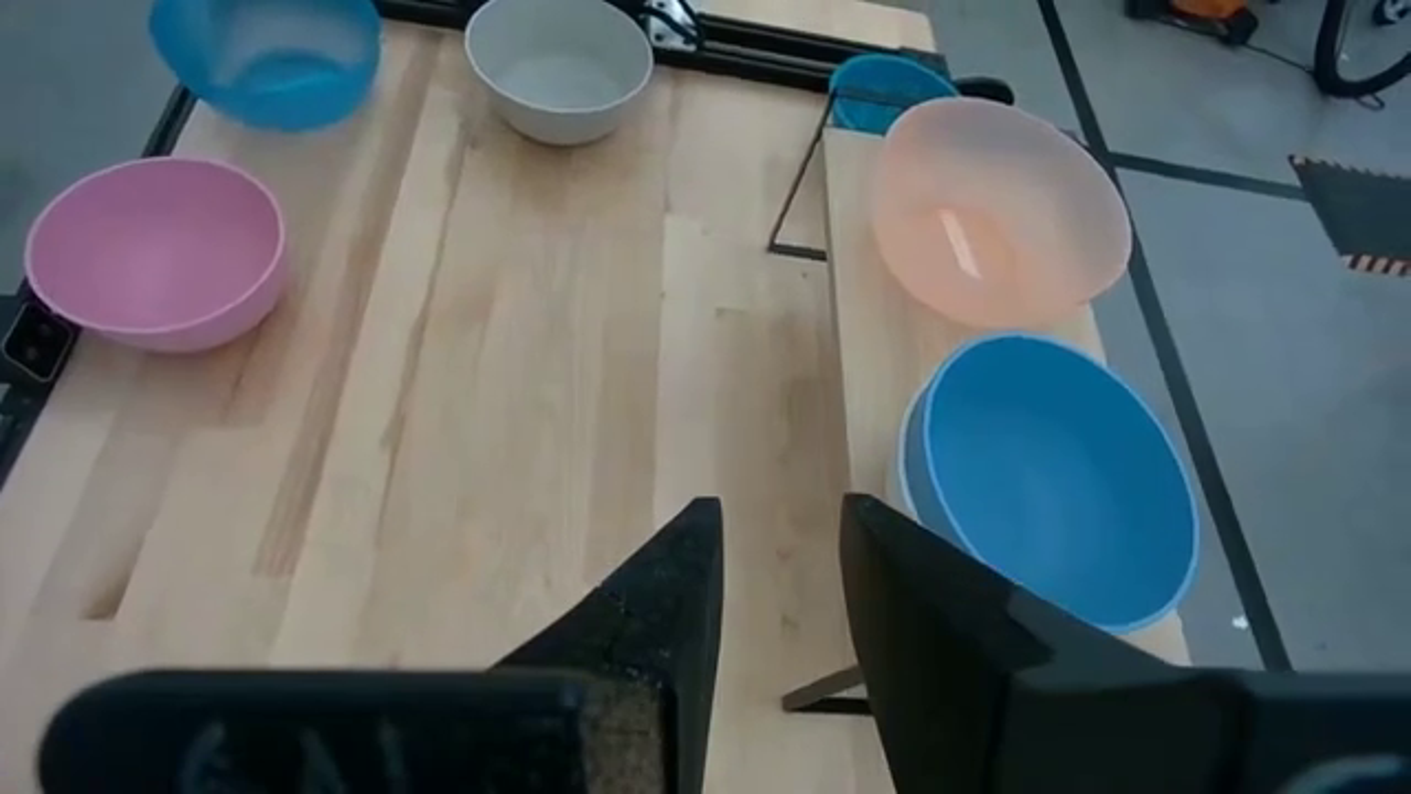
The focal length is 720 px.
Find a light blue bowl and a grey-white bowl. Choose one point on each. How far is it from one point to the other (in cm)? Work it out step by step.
Light blue bowl: at (272, 58), depth ≈ 64.2 cm
Grey-white bowl: at (556, 51), depth ≈ 71.6 cm
Gap across the image ≈ 24.7 cm
Depth gap = 71.6 − 64.2 = 7.4 cm
Straight-line distance = √(gap across the image² + depth gap²) = √(24.7² + 7.4²) = 25.8 cm
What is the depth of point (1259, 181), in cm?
236.2
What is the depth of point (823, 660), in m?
0.51
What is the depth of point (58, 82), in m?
0.61
